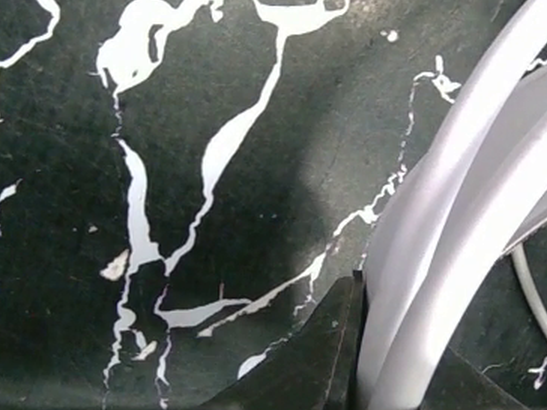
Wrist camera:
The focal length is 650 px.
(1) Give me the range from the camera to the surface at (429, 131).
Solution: About 165 millimetres.
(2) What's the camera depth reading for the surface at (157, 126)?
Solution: It's roughly 147 millimetres from the lens.
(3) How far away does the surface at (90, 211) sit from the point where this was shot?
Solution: Approximately 149 millimetres.
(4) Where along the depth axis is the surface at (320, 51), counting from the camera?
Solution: 151 millimetres.
